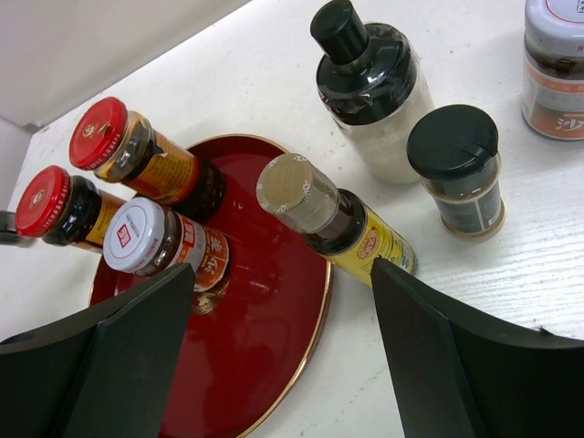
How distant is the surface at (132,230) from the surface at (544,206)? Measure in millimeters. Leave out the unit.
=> 297
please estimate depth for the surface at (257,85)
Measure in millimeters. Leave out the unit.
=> 425
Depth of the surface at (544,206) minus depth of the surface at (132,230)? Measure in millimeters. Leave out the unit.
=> -52
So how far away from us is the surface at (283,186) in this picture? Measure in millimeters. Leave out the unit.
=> 150
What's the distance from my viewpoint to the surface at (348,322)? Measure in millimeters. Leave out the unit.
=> 273
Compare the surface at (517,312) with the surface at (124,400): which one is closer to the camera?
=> surface at (124,400)
